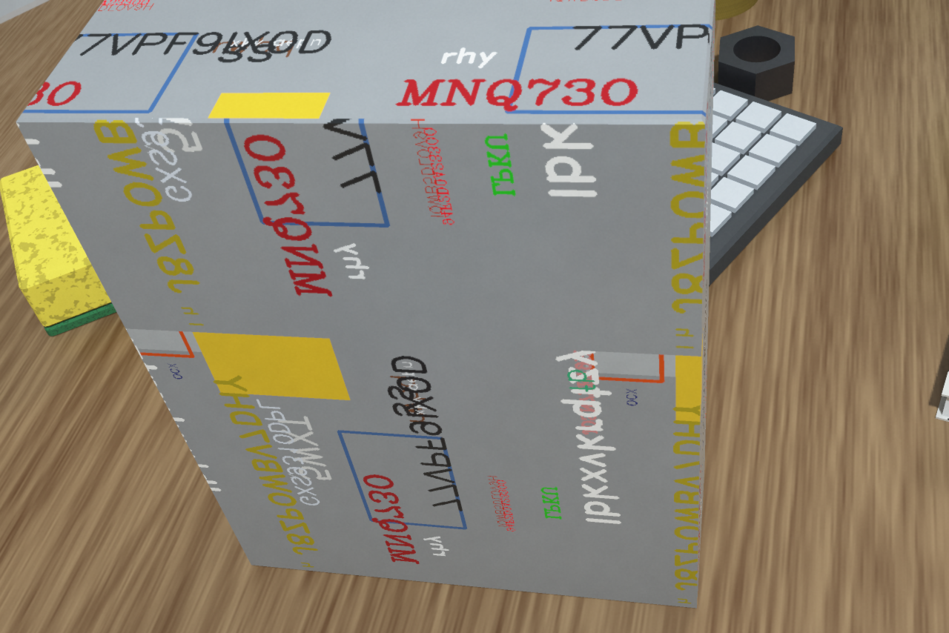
Q1. the box located at (413, 273) further from lens than the nut located at (758, 62)
(Y/N)
A1. N

Q2. point (12, 164) further from lens than point (253, 526)
(Y/N)
A2. Y

Q3. point (605, 187) further from lens than point (162, 488)
(Y/N)
A3. N

